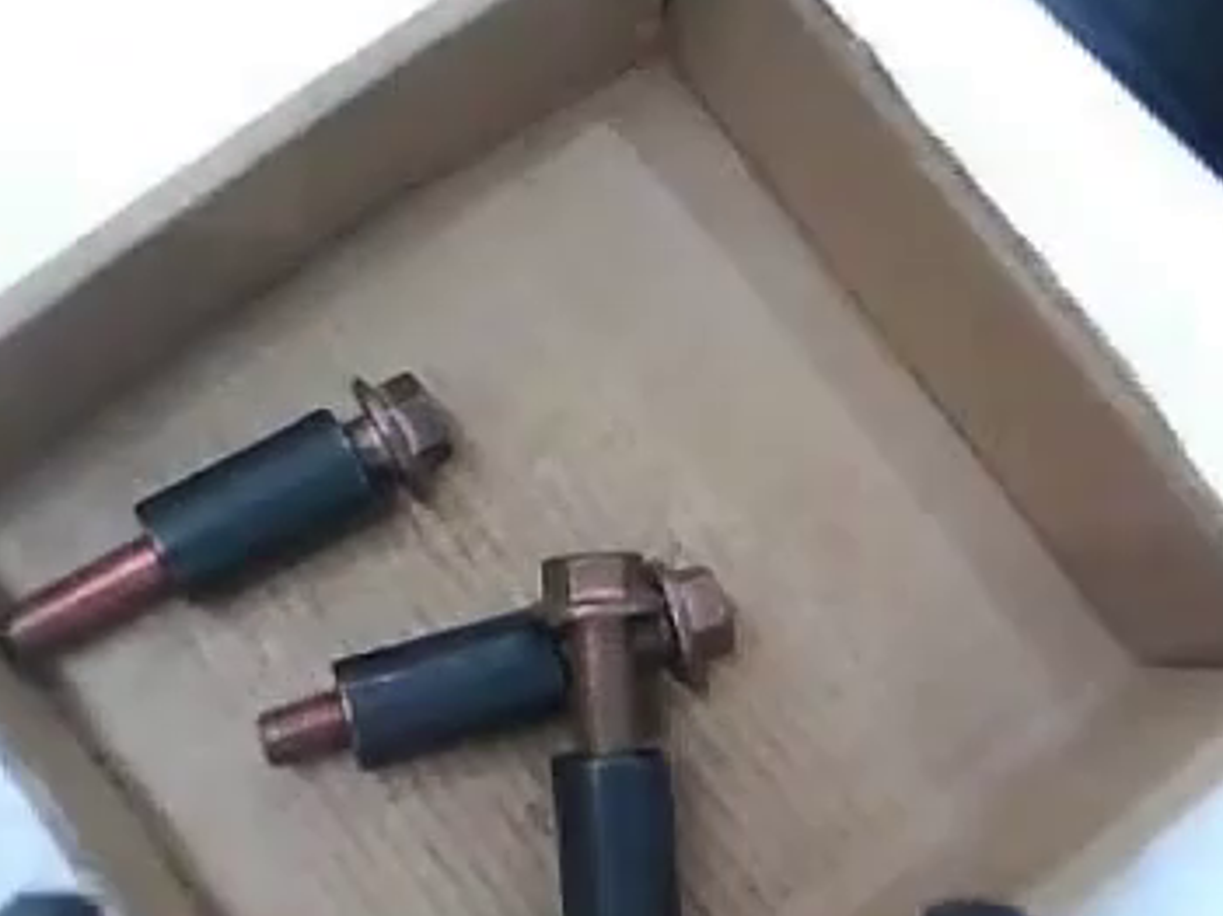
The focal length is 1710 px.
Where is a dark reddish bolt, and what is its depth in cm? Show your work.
Pixel: (124, 582)
Edge pixels: (8, 645), (161, 562)
Span in the image = √((161 − 8)² + (645 − 562)²) = 174 px
Actual span ≈ 2.7 cm
Depth = focal length × actual span / span in the image = 1710 × 2.7 / 174 = 26.5 cm
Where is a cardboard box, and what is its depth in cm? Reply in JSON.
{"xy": [721, 319], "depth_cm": 29.2}
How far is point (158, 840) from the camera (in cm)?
27.3
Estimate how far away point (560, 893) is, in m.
0.274
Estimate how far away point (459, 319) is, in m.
0.289
